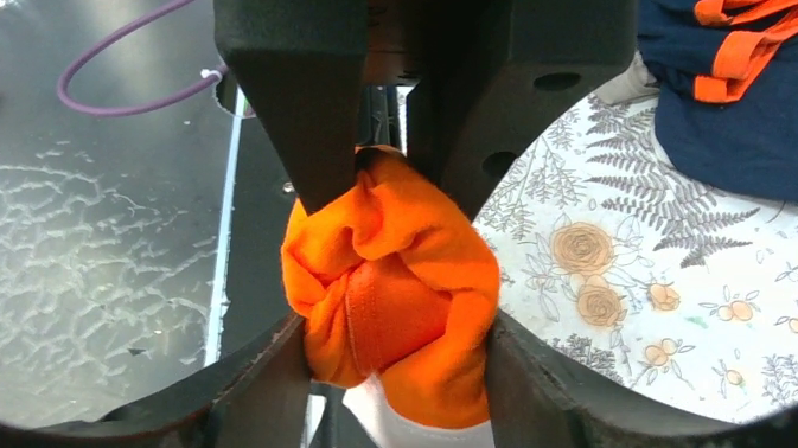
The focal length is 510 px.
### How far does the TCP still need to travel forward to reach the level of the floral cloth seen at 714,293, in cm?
10.1cm

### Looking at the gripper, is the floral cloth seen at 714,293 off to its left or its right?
right

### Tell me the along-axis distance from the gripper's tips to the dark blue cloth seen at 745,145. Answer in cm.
19.4cm

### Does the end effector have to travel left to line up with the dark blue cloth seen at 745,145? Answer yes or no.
no

